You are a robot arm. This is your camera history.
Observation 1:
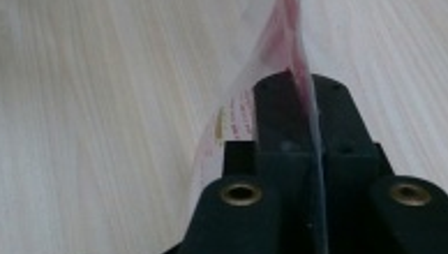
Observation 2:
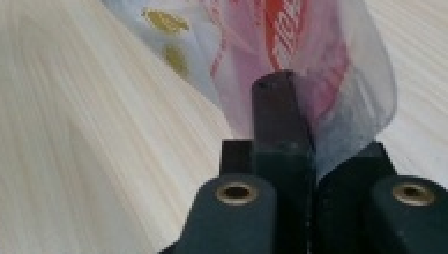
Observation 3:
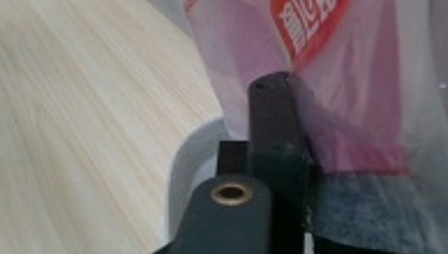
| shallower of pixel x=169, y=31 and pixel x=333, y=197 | Pixel x=333, y=197 |
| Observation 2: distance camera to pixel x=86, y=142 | 14 in |
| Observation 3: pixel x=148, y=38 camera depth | 15 in |
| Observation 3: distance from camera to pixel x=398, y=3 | 2 in |
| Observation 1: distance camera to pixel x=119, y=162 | 12 in |
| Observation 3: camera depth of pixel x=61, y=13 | 17 in |
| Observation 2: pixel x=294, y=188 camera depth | 3 in |
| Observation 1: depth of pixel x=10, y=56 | 13 in |
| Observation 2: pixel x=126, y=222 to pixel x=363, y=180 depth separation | 9 in |
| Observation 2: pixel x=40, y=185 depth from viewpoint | 13 in |
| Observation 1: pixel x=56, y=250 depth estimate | 11 in |
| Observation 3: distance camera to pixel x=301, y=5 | 3 in |
